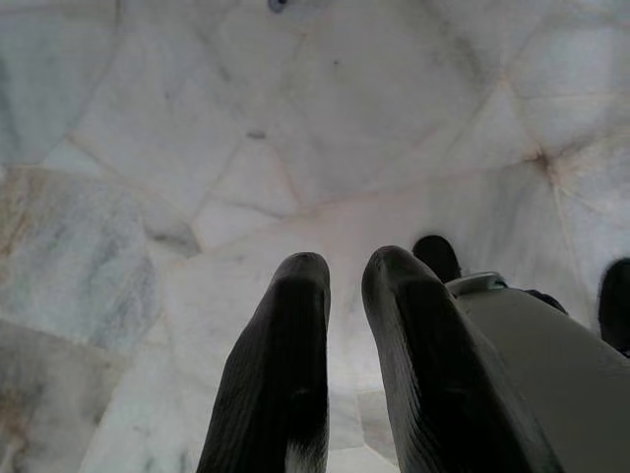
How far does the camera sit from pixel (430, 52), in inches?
Close to 25.6 in.
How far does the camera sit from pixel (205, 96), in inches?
That's 28.9 in.
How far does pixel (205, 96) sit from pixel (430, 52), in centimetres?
It's about 40.7 cm.
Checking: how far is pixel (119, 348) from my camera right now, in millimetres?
Approximately 783 mm.
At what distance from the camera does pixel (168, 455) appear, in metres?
Close to 0.767 m.
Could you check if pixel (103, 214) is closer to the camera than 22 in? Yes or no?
No.
